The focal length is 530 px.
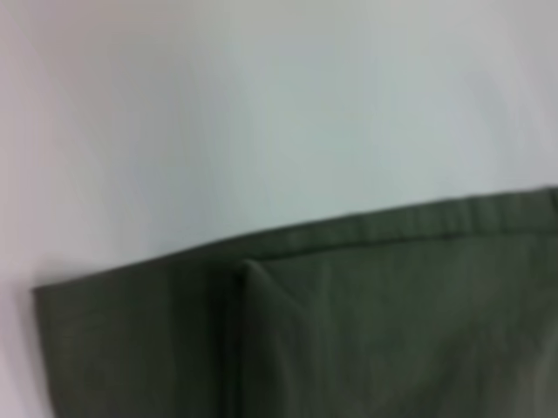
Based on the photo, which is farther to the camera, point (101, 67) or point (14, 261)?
point (101, 67)

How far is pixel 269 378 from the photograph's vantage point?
9.06 inches

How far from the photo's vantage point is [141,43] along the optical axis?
0.262m

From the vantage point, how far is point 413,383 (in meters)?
0.313

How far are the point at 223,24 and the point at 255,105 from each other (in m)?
0.049

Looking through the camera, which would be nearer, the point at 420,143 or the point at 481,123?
the point at 420,143

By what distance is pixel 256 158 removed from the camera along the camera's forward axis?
0.290 metres

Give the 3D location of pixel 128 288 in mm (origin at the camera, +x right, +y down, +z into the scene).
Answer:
(-60, 32, 221)

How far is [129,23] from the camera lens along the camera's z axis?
0.261m

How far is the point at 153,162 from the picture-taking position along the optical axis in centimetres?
24.8

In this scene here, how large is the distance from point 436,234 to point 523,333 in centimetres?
11.3

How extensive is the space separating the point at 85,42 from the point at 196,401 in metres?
0.167

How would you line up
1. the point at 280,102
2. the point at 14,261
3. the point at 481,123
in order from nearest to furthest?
1. the point at 14,261
2. the point at 280,102
3. the point at 481,123

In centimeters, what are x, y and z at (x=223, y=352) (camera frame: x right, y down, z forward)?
(-2.2, 6.4, 24.2)

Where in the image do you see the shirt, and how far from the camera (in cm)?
(365, 330), 29.6 cm

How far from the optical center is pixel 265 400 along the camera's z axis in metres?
0.228

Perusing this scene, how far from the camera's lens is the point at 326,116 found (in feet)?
1.118

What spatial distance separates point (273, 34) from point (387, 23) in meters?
0.138
